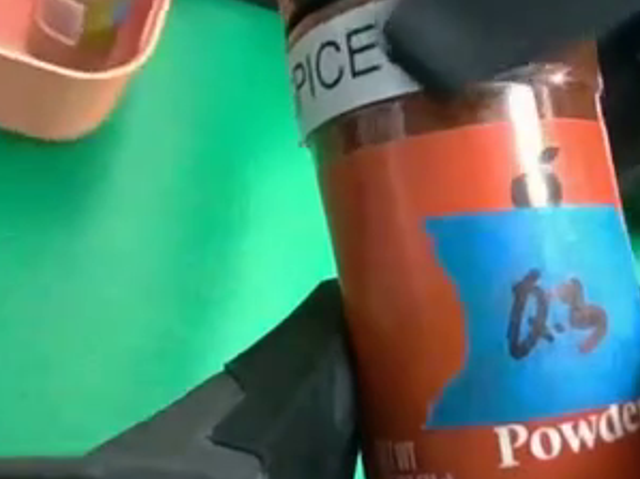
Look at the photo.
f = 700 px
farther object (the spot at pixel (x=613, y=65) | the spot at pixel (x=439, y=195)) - The spot at pixel (x=613, y=65).
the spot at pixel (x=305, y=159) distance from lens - 0.483m.
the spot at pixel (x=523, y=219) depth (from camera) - 0.087m.
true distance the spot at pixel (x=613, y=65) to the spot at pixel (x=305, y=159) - 0.334m.
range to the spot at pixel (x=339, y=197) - 0.099m.
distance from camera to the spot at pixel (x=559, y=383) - 0.086m.
